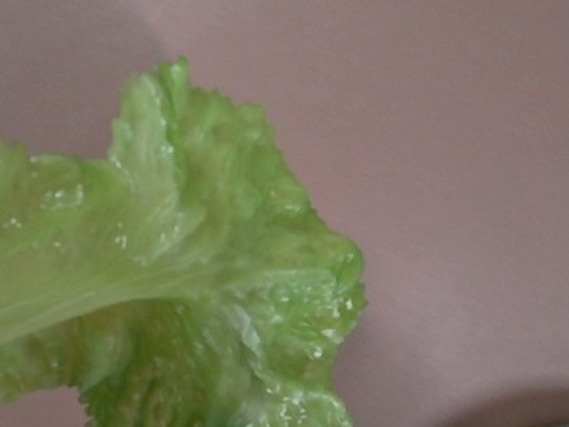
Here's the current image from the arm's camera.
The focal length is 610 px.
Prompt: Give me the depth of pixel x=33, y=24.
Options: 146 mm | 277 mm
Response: 277 mm

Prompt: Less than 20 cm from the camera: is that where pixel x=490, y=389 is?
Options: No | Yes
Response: No

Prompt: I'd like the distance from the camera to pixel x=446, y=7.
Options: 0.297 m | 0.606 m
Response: 0.297 m

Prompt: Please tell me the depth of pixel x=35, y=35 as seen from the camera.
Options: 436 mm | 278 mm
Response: 278 mm

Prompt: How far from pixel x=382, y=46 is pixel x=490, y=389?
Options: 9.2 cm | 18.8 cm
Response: 18.8 cm

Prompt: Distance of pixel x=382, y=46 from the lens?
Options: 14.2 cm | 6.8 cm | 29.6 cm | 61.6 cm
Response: 29.6 cm

